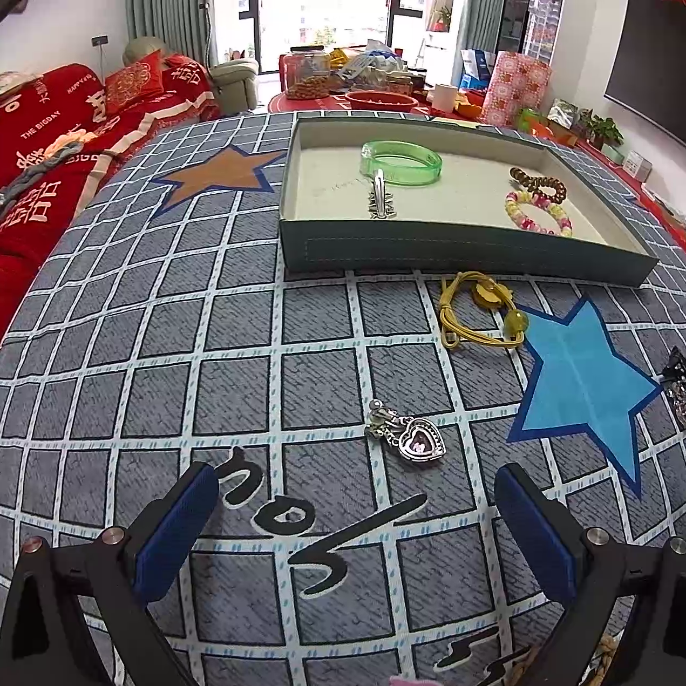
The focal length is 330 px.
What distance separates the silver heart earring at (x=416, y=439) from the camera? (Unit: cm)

The camera is 12.8 cm from the silver heart earring at (x=416, y=439).

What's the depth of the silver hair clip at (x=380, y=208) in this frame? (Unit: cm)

Its depth is about 20.2 cm.

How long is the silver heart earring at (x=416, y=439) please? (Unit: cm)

Estimated 3.3 cm.

